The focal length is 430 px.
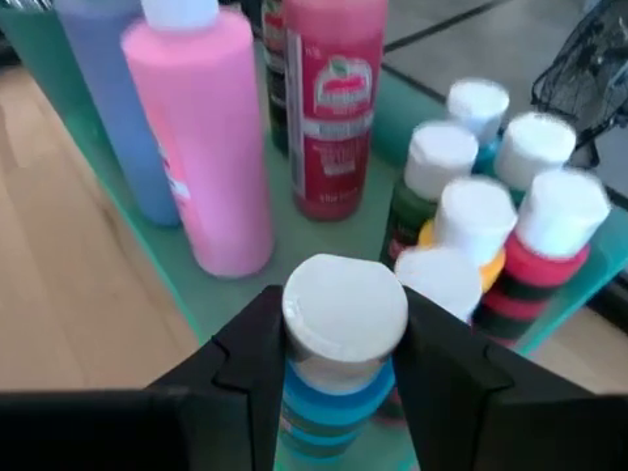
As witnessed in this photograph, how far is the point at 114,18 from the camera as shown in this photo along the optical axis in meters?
0.17

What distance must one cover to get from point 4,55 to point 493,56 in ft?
7.15

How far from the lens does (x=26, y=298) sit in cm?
24.0

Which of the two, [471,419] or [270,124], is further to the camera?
[270,124]

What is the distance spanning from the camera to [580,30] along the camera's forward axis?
156.7 cm

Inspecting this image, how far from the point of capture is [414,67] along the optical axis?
80.02 inches

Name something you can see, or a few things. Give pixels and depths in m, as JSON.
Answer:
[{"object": "small blue bottle", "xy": [336, 394], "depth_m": 0.100}, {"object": "pink bottle", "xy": [206, 145], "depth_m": 0.172}, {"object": "red bottle", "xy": [330, 105], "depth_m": 0.211}, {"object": "purple bottle", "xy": [114, 92], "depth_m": 0.200}]

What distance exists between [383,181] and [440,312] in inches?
8.69

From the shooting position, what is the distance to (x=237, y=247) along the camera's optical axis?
0.23 meters

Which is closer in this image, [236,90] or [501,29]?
[236,90]

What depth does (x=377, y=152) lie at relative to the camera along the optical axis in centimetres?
31.2

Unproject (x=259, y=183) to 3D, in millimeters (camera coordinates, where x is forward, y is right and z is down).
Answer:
(208, -27, -25)

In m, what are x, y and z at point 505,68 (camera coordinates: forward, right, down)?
(2.026, 0.908, -0.792)

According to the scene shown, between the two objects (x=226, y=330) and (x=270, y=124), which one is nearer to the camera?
(x=226, y=330)

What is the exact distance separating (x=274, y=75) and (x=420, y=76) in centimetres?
189.0

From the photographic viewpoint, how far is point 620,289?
22.6 cm

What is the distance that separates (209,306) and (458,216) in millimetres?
148

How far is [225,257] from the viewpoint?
23.1 cm
